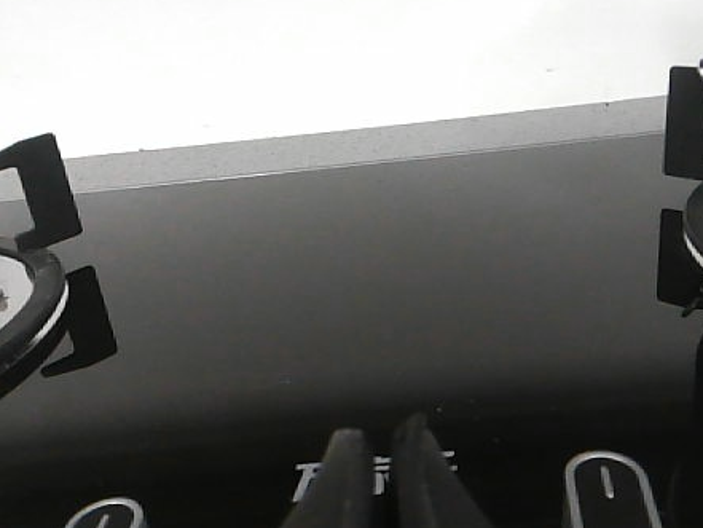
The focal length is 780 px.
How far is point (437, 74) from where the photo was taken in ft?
1.728

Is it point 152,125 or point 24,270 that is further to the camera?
point 152,125

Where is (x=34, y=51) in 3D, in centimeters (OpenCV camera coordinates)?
(-20.7, -13.8, 52.6)

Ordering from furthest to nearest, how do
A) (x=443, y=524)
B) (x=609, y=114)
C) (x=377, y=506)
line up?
(x=609, y=114), (x=377, y=506), (x=443, y=524)

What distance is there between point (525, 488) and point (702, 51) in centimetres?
40.8

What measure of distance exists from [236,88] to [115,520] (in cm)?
41.4

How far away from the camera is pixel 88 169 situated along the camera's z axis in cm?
52.6

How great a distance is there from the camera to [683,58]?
0.517m

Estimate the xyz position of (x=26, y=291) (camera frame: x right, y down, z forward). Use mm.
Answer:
(-135, 11, 335)

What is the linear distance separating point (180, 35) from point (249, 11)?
48 millimetres

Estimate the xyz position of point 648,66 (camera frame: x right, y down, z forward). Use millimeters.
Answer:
(198, -132, 520)

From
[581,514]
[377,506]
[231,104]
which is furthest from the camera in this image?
[231,104]

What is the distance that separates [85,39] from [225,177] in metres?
0.146

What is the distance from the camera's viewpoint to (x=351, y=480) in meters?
0.094

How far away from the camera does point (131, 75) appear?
1.745ft

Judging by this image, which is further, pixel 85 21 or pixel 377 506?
pixel 85 21

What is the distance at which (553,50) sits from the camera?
1.697ft

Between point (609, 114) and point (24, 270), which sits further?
point (609, 114)

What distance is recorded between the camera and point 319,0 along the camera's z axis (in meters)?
0.508

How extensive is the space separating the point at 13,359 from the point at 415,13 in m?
0.333

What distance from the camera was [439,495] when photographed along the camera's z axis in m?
0.091

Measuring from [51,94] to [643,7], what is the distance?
39.4cm

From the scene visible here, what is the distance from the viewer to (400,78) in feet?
1.734
